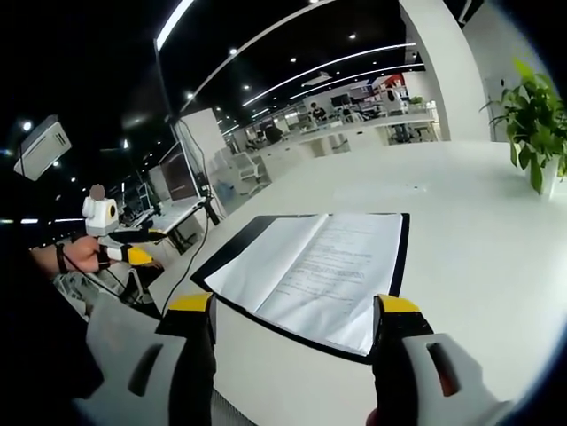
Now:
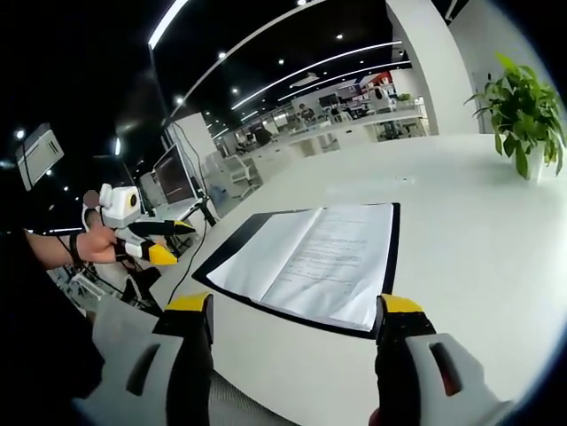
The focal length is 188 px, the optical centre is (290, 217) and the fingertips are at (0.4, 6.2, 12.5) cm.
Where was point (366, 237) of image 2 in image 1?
[372, 250]
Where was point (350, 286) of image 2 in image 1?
[350, 305]
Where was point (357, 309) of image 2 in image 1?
[355, 332]
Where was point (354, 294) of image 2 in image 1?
[353, 315]
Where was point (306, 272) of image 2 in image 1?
[306, 285]
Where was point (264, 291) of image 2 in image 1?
[260, 302]
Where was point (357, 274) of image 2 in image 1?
[359, 292]
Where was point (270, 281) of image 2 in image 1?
[267, 292]
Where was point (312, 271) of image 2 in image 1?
[311, 285]
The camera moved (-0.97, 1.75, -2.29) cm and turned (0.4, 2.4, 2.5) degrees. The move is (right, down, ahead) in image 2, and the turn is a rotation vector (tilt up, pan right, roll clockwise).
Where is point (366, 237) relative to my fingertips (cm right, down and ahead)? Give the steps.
Match in image 1: (372, 250)
Lens distortion: too large to triangulate
Depth ≈ 33.3 cm
Right of the camera ≈ 14.4 cm
Down from the camera ≈ 3.8 cm
Offset = (right, down, depth) - fingertips = (14.4, 3.8, 33.3) - (0.4, 6.2, 12.5) = (14.0, -2.4, 20.8) cm
Between the fingers? no
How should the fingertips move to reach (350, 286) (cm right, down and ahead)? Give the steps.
Match in image 1: (350, 305)
Lens distortion: too large to triangulate
Depth ≈ 24.9 cm
Right of the camera ≈ 8.7 cm
Down from the camera ≈ 10.0 cm
Offset = (right, down, depth) - fingertips = (8.7, 10.0, 24.9) - (0.4, 6.2, 12.5) = (8.3, 3.8, 12.4) cm
Between the fingers? no
